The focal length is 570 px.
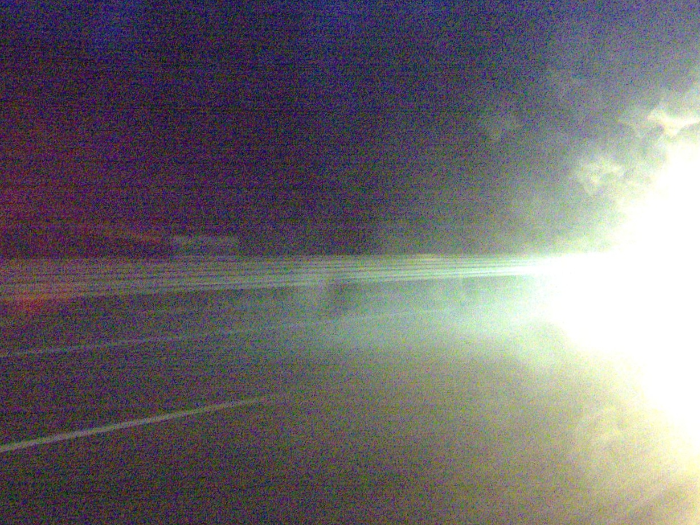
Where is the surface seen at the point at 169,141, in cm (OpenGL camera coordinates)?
(-793, 516, -2537)

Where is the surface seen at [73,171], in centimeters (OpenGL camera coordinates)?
(-1069, 341, -2256)

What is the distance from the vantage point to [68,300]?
1116 cm

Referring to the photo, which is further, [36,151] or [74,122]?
[74,122]

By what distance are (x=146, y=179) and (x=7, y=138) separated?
11633mm

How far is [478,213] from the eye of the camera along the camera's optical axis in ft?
96.2

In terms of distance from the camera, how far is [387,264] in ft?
51.9

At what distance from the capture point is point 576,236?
30.1 metres

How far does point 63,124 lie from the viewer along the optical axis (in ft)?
68.4

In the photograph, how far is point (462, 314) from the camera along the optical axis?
37.0 ft

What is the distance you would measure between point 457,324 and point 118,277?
6.77 meters

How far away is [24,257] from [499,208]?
904 inches

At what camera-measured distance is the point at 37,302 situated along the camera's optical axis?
1082cm

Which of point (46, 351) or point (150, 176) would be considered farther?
point (150, 176)

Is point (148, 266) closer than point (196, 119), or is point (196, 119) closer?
point (148, 266)

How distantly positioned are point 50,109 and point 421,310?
15.9 metres

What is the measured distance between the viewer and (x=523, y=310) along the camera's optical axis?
12.0m

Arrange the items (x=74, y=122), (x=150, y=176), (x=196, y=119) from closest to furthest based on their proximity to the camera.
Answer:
(x=74, y=122)
(x=196, y=119)
(x=150, y=176)

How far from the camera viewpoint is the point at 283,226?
22.4 meters

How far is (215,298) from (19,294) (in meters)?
4.19

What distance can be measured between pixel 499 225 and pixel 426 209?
417cm

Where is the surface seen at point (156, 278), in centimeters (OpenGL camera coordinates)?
(-398, -31, -1198)

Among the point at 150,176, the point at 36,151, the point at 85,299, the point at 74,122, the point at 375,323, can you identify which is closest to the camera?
the point at 375,323
